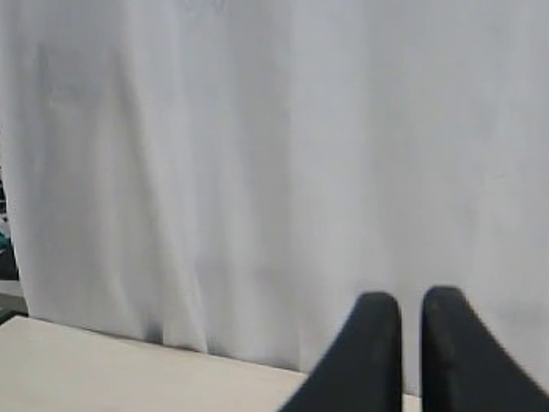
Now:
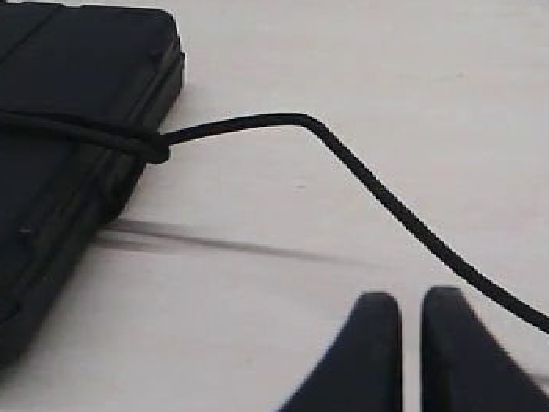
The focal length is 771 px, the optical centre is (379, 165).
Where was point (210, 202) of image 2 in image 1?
out of view
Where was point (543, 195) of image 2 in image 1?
out of view
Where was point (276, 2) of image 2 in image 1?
out of view
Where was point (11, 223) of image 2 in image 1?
out of view
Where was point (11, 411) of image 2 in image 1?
out of view
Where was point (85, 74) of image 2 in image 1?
out of view
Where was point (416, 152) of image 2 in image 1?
out of view
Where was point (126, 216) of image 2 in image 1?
out of view
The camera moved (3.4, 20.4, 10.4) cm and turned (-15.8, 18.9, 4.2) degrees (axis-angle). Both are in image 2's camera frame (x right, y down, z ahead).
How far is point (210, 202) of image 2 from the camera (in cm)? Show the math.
In image 1: out of view, so can't triangulate
Depth: about 43.5 cm
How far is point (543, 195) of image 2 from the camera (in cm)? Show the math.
In image 1: out of view, so can't triangulate
Depth: about 45.5 cm
